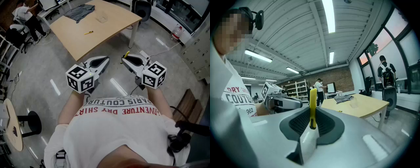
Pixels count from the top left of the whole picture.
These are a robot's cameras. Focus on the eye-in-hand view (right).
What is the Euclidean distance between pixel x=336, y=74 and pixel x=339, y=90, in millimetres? 1409 mm.
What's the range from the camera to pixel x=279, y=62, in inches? 98.5 in.
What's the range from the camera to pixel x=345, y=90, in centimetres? 386.5 cm.
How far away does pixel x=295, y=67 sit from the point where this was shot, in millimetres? 3703 mm.
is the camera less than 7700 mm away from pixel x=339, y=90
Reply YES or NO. YES.
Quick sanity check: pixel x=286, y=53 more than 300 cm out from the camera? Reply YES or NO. NO.
